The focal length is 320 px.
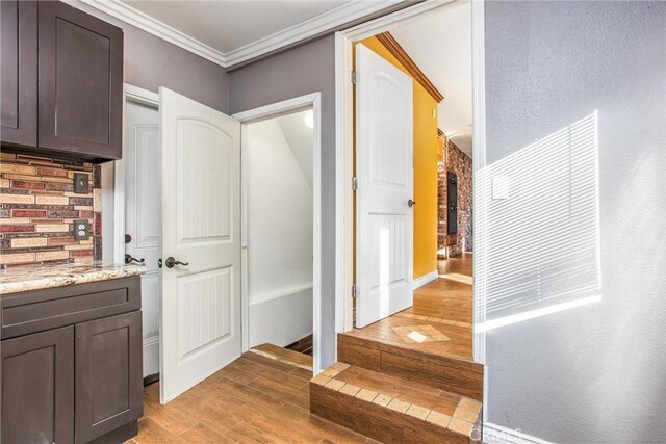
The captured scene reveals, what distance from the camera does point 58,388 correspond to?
1.47 m

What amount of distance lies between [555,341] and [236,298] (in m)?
2.25

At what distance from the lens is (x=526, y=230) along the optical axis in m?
1.65

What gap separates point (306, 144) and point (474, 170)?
90.5 inches

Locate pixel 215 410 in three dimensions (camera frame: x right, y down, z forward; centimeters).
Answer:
(-72, 117, 200)

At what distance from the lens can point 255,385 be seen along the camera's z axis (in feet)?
7.61

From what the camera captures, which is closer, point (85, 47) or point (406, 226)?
point (85, 47)

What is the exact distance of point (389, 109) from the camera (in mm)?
2637

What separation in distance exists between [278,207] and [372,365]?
1906 millimetres

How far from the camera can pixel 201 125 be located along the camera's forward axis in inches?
94.7

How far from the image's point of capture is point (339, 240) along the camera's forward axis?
2262mm

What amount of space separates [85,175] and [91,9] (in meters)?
1.04

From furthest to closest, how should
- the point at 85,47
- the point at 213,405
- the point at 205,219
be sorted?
the point at 205,219 → the point at 213,405 → the point at 85,47

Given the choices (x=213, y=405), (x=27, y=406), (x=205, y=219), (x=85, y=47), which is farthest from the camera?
(x=205, y=219)

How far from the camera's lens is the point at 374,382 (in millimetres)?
1959

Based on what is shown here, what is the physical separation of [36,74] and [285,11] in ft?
4.79

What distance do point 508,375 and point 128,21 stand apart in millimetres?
3196

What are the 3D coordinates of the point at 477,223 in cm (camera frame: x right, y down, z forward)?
(78, 1, 176)

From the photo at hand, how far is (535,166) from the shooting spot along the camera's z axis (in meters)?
1.62

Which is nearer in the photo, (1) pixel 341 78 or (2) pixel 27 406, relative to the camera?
(2) pixel 27 406

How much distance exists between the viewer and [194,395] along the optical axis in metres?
2.18

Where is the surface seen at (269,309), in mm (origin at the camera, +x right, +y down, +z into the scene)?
(-637, 870, 3217)

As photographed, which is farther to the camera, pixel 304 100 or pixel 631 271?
pixel 304 100
